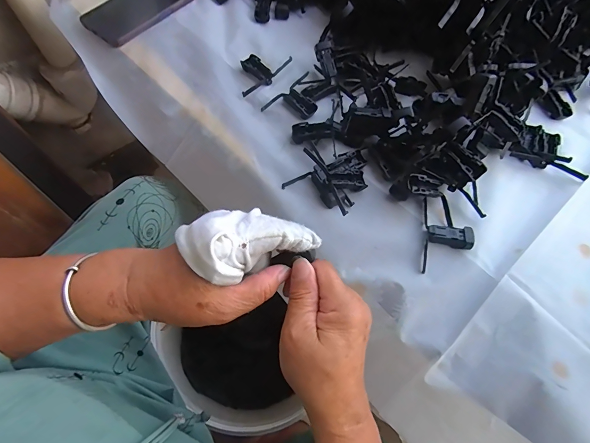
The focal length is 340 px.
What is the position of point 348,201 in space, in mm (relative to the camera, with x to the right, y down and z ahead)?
(57, -22, 359)

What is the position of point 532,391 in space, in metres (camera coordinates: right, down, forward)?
(0.199, 0.142, 0.282)

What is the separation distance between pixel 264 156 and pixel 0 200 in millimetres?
549

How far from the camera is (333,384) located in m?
0.219

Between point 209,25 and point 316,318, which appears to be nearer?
point 316,318

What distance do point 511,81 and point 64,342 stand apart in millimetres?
594

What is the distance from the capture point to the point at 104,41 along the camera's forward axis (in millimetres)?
454

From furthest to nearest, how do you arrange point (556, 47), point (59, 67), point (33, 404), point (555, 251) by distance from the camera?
point (59, 67)
point (556, 47)
point (555, 251)
point (33, 404)

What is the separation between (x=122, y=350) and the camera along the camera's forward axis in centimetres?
40.4

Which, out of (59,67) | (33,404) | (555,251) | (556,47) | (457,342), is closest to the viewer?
(33,404)

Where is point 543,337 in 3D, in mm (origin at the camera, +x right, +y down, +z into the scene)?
(220, 103, 297)

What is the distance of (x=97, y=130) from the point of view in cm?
80.0

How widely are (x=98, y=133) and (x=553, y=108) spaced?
89.2cm

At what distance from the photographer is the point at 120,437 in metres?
0.222

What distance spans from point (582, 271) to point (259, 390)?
486mm

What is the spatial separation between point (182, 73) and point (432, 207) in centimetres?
34.4

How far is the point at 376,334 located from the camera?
0.317m

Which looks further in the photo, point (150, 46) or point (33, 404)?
point (150, 46)

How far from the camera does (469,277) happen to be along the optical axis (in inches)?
13.12

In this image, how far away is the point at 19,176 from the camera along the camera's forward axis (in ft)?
2.016

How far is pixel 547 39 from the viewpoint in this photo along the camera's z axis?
1.371ft

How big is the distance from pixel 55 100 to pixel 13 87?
7.1cm
